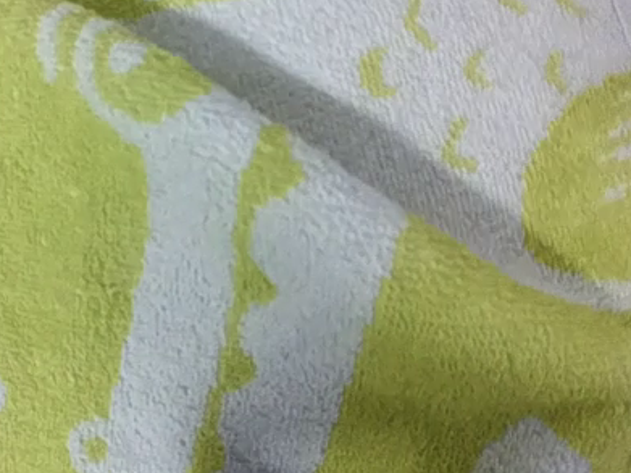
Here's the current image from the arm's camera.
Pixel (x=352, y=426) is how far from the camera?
0.110 meters from the camera.
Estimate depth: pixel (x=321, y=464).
Around 0.111 meters.
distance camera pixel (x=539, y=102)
It's 0.111 meters away.
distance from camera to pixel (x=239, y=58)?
Its depth is about 0.112 meters.
